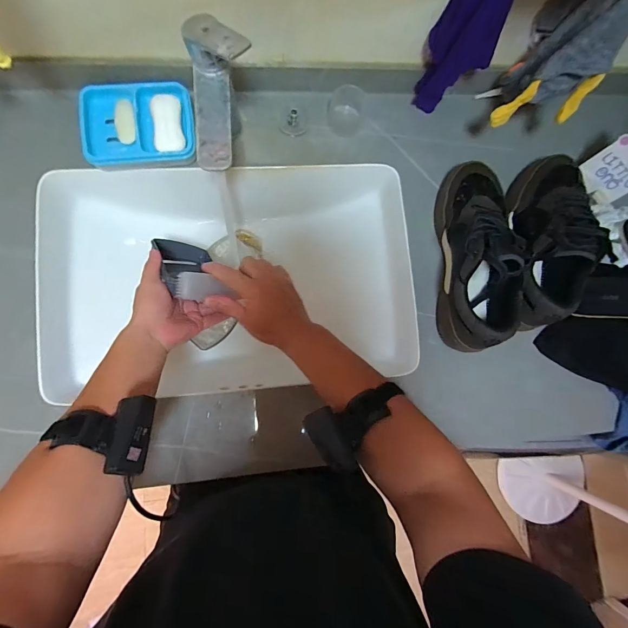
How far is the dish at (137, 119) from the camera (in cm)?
49.9
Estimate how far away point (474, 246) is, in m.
0.460
